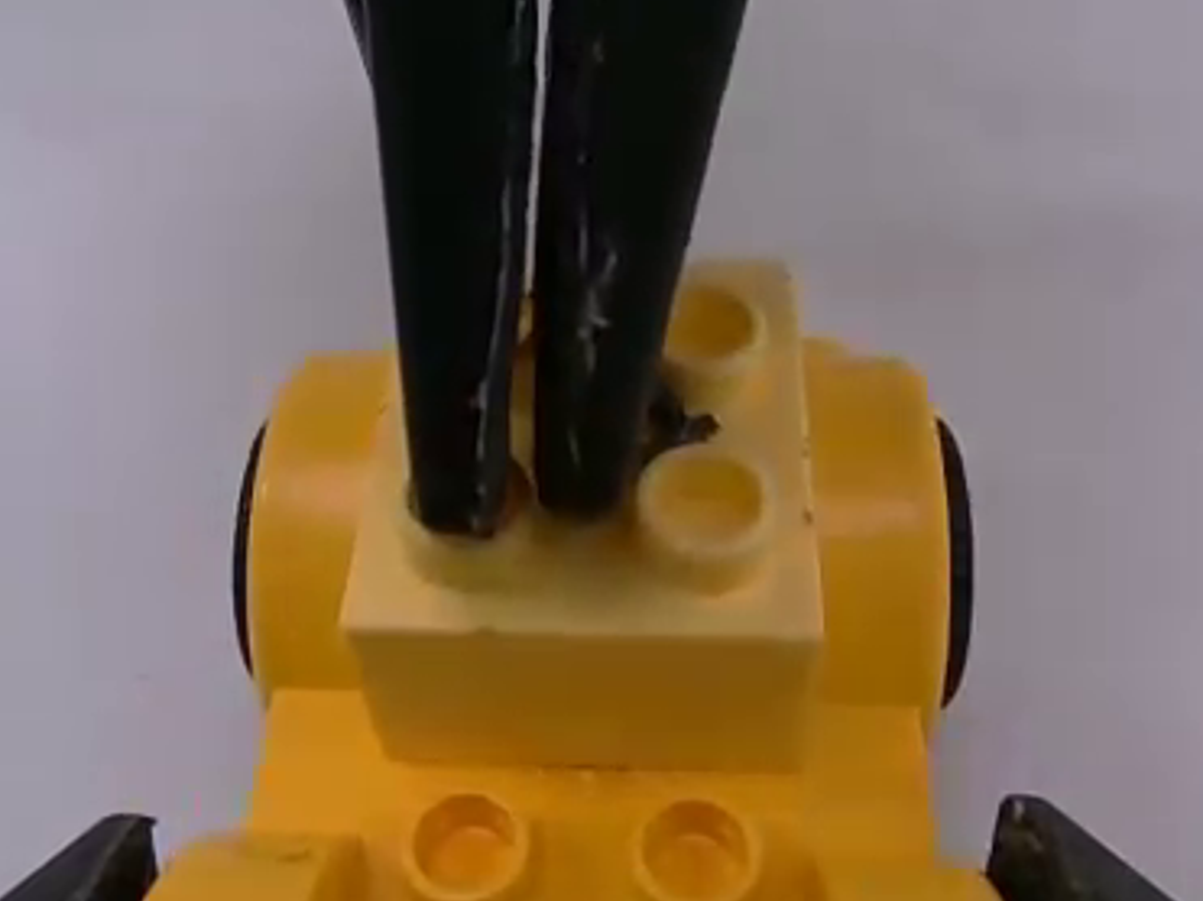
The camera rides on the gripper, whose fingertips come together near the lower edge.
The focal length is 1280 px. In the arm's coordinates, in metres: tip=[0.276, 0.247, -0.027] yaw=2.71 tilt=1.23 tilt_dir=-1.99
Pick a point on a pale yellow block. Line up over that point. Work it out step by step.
Pale yellow block: pixel (588, 669)
Going straight down, the gripper lands at: (577, 883)
Gap right in the picture ≈ 0.002 m
Gap up in the picture ≈ 0.006 m
Picture right, in the arm's axes = (cos(yaw), sin(yaw)) = (cos(2.71), sin(2.71)) = (-0.908, 0.418)
Picture up, in the arm's axes = (-sin(yaw), cos(yaw)) = (-0.418, -0.908)
Move = gap right × picture right + gap up × picture up = 0.002 × (-0.908, 0.418) + 0.006 × (-0.418, -0.908) = (-0.004, -0.005) m
Target = tip + move = (0.276, 0.247) + (-0.004, -0.005) = (0.272, 0.242) m
Distance to move = √((-0.004)² + (-0.005)²) = 0.006 m
Lined up before moving (within 0.02 m)? 0.006 < 0.02, so yes
